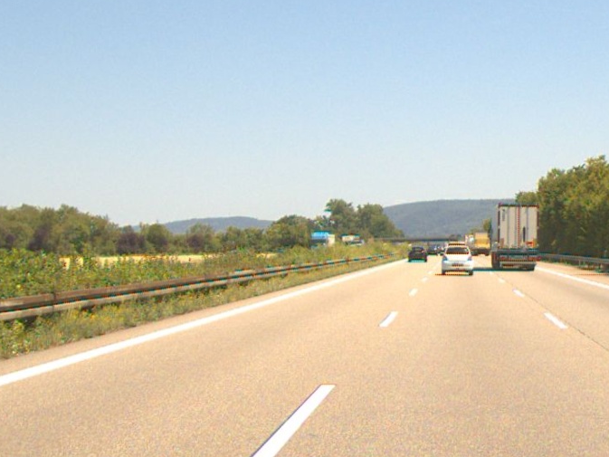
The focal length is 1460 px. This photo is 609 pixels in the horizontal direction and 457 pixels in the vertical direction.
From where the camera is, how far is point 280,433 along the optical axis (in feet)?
39.0

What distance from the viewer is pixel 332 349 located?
837 inches

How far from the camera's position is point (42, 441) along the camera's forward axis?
11663 millimetres

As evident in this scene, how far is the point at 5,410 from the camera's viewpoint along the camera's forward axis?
13924 millimetres

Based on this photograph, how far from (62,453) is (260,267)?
130 ft

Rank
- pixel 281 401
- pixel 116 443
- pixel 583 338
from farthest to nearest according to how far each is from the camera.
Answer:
pixel 583 338 > pixel 281 401 > pixel 116 443

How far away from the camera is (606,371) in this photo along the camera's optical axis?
17.7m

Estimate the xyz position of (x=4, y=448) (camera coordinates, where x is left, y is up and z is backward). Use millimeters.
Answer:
(2215, -1568, -11291)

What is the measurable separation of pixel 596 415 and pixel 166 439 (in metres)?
3.94

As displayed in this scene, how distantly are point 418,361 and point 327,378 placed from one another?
289cm

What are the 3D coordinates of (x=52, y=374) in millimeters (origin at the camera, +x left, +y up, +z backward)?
(2934, -1630, -17677)

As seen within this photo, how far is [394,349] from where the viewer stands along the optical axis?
69.8ft

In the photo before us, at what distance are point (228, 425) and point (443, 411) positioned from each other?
217 cm

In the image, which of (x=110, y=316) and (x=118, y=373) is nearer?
(x=118, y=373)

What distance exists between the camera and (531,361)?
19.4 m

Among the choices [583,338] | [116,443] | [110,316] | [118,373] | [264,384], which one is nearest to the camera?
[116,443]

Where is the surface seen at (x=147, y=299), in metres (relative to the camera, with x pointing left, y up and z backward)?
(3.34, -1.47, -32.30)

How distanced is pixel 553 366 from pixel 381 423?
256 inches

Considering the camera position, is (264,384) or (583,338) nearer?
(264,384)

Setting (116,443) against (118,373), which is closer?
(116,443)

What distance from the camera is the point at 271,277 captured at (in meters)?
52.8

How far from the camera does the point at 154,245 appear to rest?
39941mm

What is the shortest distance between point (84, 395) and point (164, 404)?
4.19ft
